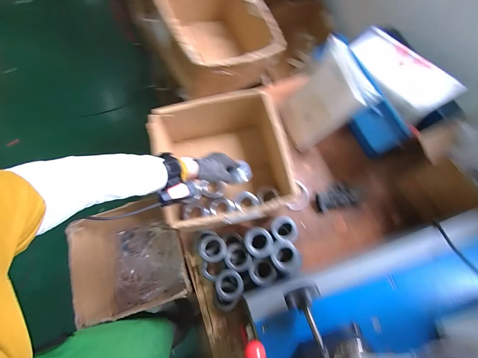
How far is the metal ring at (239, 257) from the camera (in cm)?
64.0
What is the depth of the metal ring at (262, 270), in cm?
61.7
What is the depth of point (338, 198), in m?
0.709
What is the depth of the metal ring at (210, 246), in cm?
63.4
